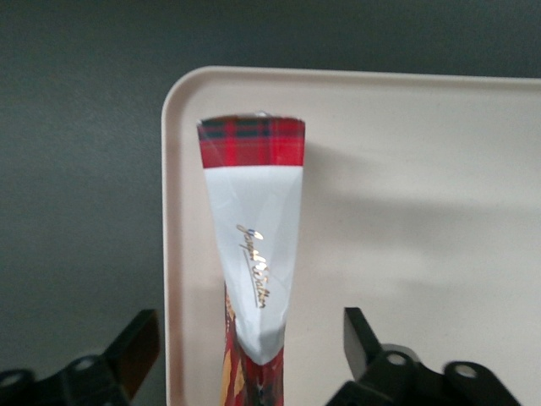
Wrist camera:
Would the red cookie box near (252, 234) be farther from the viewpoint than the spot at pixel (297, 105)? No
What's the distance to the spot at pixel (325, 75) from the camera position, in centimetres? About 21.1 cm
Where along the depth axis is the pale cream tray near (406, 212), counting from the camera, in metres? About 0.225 m
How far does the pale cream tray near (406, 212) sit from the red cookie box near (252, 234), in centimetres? About 14.8 cm
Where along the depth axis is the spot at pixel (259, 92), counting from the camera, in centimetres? About 21.6 cm
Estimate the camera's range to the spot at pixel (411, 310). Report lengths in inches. About 9.1 in
